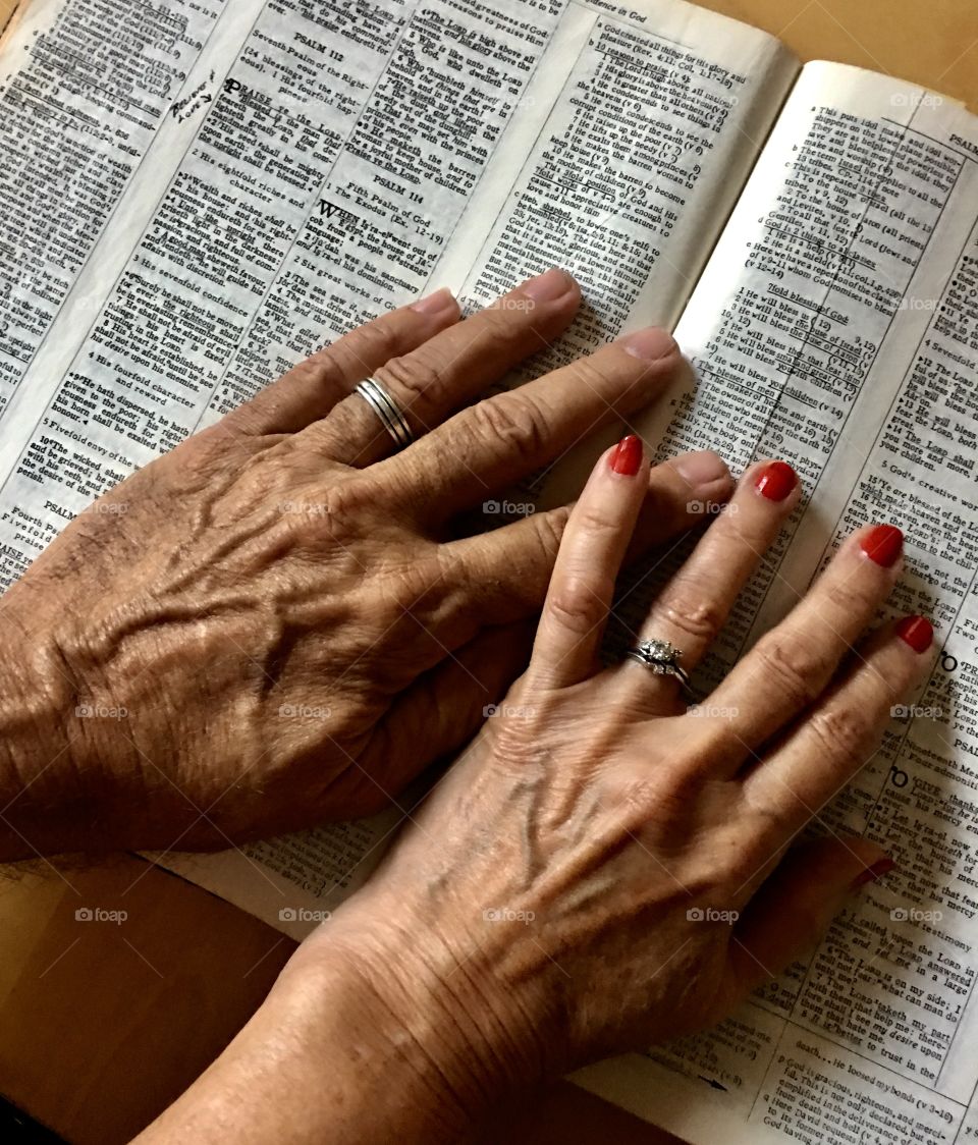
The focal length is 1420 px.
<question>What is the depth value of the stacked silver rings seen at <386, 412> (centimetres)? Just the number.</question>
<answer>37.2</answer>
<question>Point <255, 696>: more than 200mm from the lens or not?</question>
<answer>Yes.</answer>
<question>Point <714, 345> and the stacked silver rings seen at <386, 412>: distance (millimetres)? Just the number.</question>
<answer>90</answer>
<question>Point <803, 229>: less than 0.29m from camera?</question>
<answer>No.</answer>
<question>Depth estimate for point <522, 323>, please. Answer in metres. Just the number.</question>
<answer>0.380</answer>
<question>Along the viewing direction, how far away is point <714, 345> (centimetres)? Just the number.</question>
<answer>38.1</answer>
